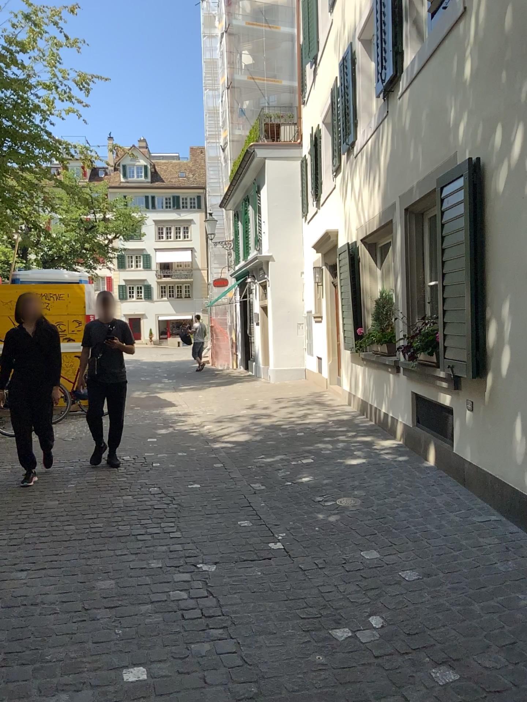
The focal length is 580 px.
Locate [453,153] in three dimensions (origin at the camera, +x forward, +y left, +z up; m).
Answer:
(4.37, -1.41, 1.46)

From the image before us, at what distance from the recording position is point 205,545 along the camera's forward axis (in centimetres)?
363

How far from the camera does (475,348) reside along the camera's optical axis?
4191mm

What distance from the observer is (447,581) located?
299 centimetres

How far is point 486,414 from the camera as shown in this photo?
4.19 m

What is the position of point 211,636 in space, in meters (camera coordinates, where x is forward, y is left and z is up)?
(2.53, 0.23, -1.25)

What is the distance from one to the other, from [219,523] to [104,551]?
0.83 m

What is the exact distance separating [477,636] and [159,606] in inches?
57.0

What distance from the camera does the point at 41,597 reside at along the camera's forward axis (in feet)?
9.54

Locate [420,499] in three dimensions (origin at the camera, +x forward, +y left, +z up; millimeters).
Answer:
(4293, -1140, -1103)

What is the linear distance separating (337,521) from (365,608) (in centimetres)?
122

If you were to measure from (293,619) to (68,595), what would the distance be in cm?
114

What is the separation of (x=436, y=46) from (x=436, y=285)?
1955mm

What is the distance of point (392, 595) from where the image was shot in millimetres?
2893

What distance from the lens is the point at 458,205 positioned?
4219 mm

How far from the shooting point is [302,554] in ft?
11.4

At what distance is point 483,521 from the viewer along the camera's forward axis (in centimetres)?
376
